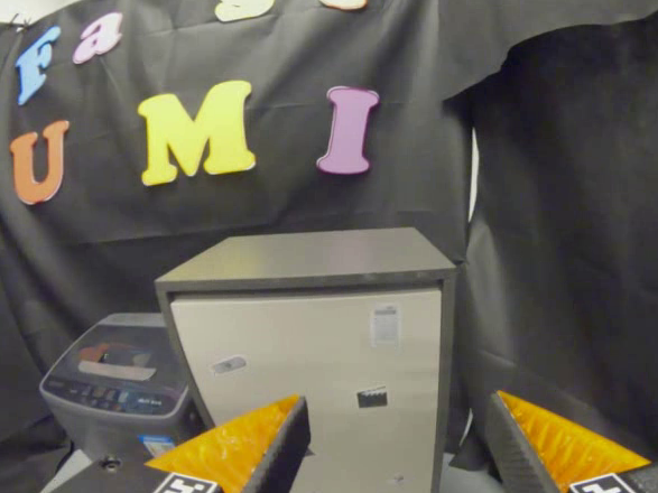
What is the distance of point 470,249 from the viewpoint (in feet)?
3.168

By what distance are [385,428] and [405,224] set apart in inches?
26.80

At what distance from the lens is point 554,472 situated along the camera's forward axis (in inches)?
2.66

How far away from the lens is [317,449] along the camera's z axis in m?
0.495

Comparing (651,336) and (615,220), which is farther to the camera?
(615,220)

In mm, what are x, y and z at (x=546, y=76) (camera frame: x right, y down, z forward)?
(378, -373, 507)

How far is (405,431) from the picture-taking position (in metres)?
0.478

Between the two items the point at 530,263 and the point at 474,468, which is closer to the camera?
the point at 530,263

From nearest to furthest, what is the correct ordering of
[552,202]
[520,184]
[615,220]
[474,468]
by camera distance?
[615,220] < [552,202] < [520,184] < [474,468]

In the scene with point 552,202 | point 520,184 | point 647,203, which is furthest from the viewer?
point 520,184

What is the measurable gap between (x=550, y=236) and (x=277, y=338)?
0.548 m

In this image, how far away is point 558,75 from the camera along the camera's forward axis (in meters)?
0.470

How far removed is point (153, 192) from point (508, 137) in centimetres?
98.6

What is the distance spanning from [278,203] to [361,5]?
0.752 meters

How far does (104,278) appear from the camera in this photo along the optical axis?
3.461 feet

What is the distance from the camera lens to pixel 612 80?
0.341 m

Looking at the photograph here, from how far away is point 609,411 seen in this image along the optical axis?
429mm

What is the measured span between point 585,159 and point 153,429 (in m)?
0.860

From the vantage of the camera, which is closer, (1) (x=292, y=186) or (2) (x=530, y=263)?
(2) (x=530, y=263)

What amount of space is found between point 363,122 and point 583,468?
1028 mm

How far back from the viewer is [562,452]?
7.6 cm

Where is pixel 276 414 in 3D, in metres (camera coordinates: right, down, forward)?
(-0.024, 0.076, 0.129)

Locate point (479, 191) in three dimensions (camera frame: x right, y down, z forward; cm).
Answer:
(41.5, -18.4, 94.3)
